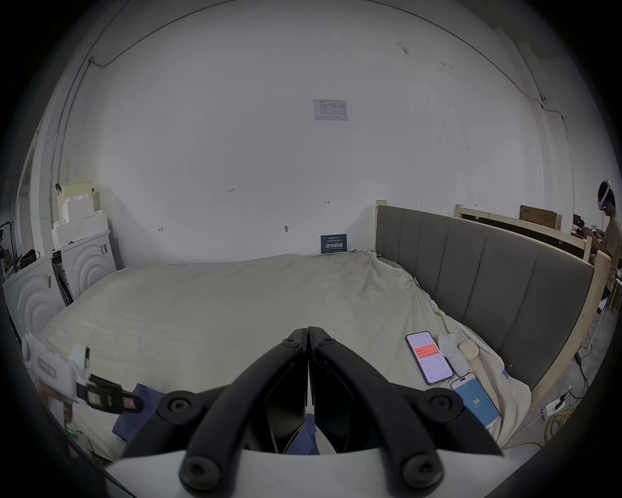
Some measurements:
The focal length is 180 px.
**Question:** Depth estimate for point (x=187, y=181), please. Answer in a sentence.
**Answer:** The camera is separated from point (x=187, y=181) by 40.2 inches.

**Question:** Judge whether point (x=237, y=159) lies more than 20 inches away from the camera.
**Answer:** yes

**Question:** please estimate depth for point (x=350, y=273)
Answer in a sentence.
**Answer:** The z-distance from the camera to point (x=350, y=273) is 33.0 inches.

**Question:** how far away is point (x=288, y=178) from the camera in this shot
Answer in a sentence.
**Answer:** The distance between the lens and point (x=288, y=178) is 43.0 inches.

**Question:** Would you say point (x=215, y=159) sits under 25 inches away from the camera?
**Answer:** no

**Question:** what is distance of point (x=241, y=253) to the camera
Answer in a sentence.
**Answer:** The estimated depth of point (x=241, y=253) from the camera is 46.9 inches.

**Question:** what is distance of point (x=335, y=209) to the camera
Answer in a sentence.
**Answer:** Point (x=335, y=209) is at a depth of 46.2 inches.

